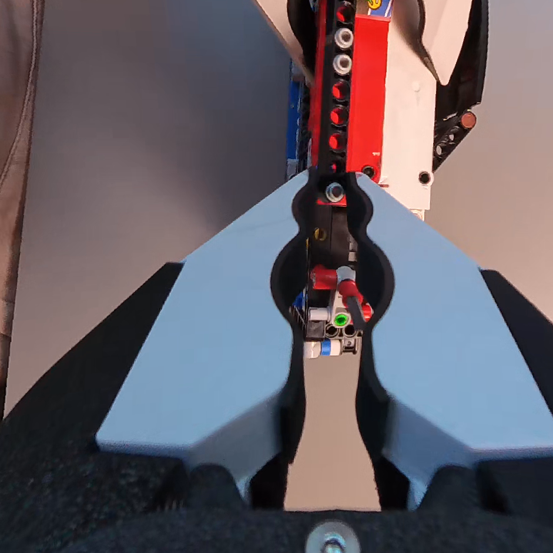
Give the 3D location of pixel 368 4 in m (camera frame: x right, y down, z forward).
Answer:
(0.032, -0.093, 0.147)

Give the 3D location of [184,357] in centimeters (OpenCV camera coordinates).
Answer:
(-1.4, 1.2, 8.0)

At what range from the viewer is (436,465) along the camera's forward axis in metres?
0.07

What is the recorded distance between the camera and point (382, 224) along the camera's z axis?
10.5cm

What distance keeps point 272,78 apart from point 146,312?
0.22 m

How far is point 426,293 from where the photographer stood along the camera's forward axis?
0.09m

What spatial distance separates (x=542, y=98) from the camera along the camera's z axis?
23.5cm

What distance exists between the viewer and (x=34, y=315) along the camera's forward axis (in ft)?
1.08

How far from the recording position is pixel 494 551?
51mm

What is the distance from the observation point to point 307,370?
0.944 feet

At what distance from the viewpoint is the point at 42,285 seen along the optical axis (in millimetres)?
325

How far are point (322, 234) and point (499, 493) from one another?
10.6 centimetres

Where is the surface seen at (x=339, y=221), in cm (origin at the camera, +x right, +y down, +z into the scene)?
(2.2, -2.0, 15.6)

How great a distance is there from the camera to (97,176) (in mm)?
308
